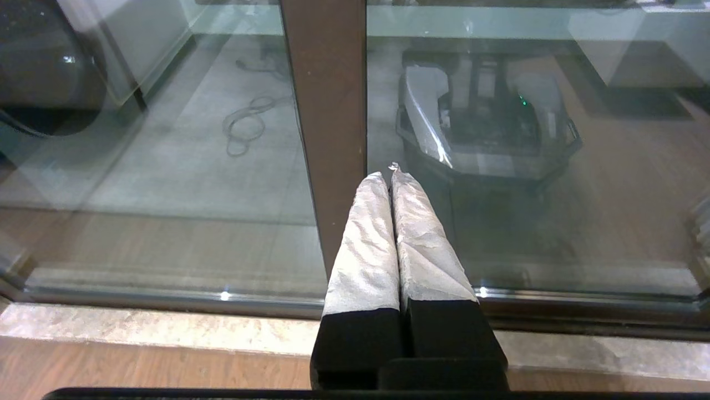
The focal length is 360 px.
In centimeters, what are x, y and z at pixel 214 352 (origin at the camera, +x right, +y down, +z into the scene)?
(-31.9, 33.4, 81.0)

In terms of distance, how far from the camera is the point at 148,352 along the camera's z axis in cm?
81.1

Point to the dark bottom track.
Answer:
[582,313]

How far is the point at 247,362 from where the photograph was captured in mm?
797

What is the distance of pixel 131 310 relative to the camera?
86.0cm

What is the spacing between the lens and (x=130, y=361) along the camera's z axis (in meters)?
0.801

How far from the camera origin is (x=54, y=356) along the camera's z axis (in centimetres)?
80.9

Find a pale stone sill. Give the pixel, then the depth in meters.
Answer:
(166, 328), 0.841 meters

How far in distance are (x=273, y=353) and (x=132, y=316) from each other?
35.9cm

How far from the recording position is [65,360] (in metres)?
0.805

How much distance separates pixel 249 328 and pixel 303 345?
0.442 ft

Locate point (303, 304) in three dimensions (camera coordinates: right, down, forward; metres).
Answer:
(-0.122, 0.237, 0.856)

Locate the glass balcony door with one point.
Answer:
(527, 221)

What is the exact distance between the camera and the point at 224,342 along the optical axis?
82.4 cm

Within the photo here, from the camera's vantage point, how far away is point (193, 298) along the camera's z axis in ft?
2.759

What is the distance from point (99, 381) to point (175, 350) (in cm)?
16.4
